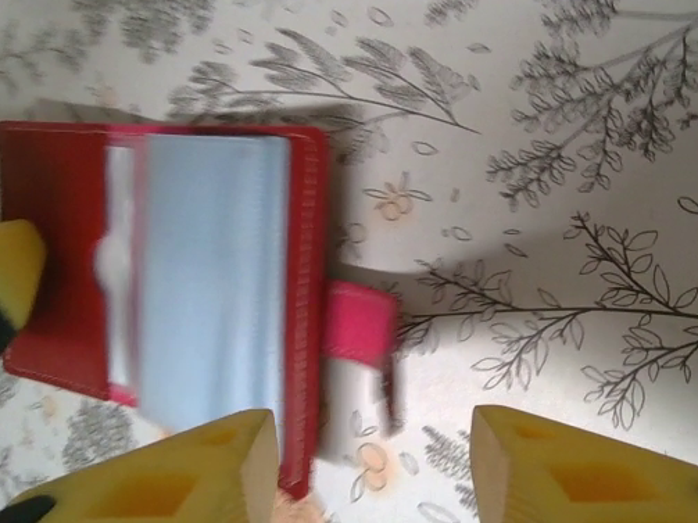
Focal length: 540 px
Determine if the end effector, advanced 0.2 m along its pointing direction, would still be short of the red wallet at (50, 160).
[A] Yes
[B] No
B
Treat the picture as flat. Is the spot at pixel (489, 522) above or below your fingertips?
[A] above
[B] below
B
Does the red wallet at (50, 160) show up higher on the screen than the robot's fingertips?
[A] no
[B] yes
B
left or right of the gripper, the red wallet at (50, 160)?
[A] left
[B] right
A
